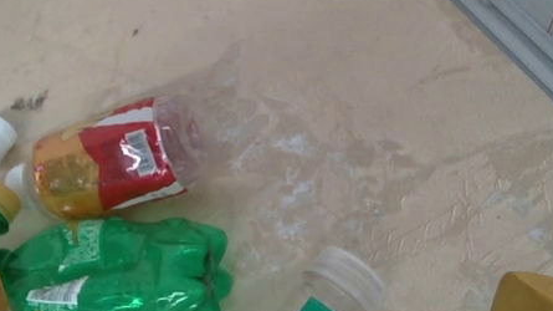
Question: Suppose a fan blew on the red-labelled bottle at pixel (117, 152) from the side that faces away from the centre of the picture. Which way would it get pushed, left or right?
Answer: Right

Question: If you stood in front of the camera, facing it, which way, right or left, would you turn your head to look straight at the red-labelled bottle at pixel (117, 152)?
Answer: Right

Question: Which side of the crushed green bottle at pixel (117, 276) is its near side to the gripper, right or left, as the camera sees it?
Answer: Right

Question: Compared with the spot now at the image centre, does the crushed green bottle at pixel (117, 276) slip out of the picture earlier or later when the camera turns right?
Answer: Earlier

